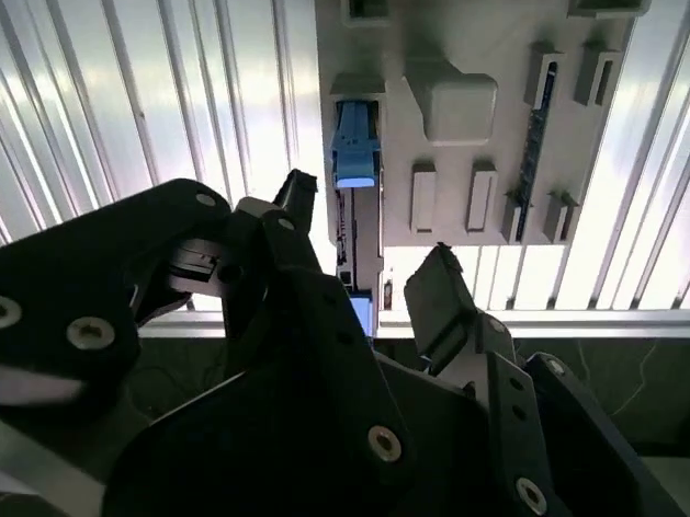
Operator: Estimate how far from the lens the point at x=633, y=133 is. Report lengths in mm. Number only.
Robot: 334
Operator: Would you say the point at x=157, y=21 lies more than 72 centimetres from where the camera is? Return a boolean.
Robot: false
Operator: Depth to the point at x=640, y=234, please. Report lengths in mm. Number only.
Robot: 381
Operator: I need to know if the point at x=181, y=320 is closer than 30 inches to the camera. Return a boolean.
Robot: true
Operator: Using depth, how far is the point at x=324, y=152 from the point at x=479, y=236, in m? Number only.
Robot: 0.151
